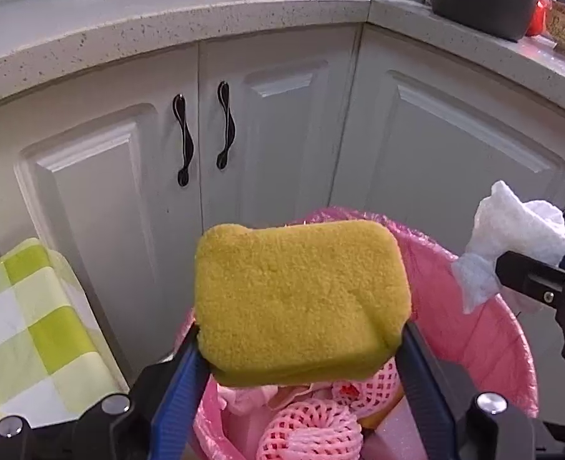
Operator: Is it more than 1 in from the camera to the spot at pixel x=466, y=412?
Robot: Yes
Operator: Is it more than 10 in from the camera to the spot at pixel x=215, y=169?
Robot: Yes
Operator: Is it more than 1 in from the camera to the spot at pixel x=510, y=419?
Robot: Yes
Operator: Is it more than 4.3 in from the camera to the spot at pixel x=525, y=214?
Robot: Yes
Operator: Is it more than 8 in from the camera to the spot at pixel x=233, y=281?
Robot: No
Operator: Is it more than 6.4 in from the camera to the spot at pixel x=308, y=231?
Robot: No
